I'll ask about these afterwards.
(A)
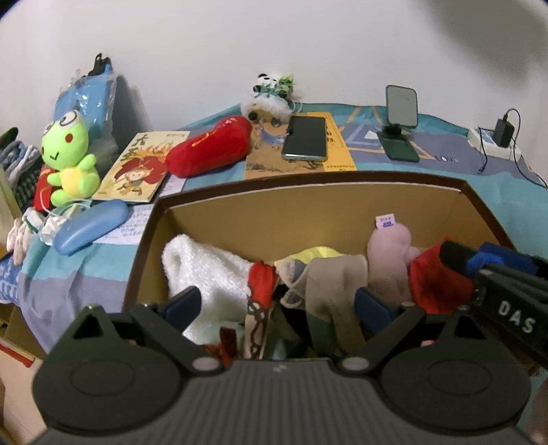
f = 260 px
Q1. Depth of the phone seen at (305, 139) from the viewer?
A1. Approximately 43.1 cm

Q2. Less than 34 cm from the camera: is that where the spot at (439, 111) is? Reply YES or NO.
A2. NO

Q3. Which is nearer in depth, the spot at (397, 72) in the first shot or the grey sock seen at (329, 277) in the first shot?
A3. The grey sock seen at (329, 277) in the first shot

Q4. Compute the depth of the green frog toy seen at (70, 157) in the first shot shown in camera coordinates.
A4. Approximately 32.9 cm

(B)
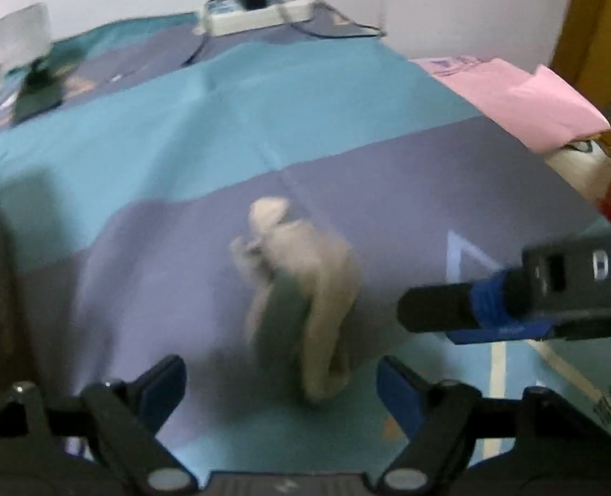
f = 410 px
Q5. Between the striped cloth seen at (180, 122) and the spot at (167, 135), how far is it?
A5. Approximately 2.2 cm

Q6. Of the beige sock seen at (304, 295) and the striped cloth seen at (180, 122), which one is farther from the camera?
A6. The striped cloth

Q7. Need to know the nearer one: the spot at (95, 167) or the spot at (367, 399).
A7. The spot at (367, 399)

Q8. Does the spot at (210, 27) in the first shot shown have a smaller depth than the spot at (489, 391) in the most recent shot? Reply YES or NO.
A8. NO

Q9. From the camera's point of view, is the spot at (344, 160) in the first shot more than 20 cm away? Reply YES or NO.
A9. YES

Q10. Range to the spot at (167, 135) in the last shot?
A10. Approximately 32.0 cm

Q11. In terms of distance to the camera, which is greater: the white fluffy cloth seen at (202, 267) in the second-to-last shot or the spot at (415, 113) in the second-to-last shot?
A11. The spot at (415, 113) in the second-to-last shot

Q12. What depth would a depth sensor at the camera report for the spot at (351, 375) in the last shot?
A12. Approximately 19.4 cm

